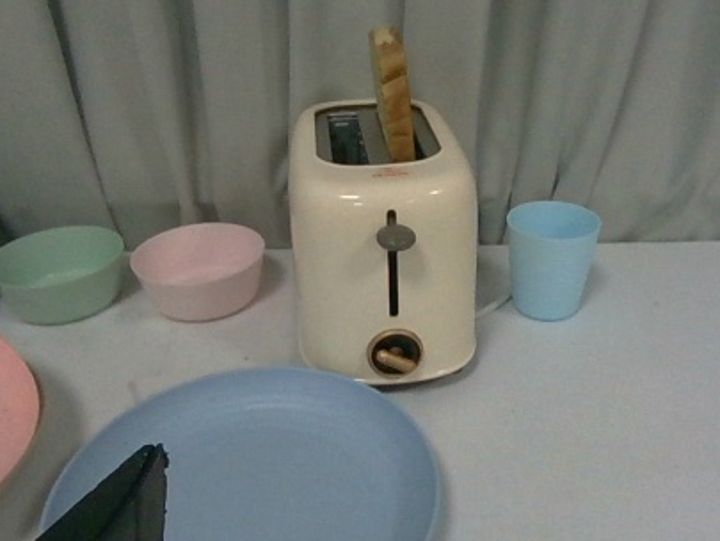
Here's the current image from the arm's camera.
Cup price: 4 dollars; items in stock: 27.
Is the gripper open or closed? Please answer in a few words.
It cannot be determined.

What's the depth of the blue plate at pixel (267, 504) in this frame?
approximately 42.7 centimetres

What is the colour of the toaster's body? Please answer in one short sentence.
The toaster's body is cream.

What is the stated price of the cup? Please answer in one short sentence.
The stated price of the cup is 4 dollars.

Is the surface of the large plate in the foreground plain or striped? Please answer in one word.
Plain

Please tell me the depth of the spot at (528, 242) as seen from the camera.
approximately 57.3 centimetres

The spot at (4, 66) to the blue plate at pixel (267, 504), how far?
approximately 43.9 centimetres

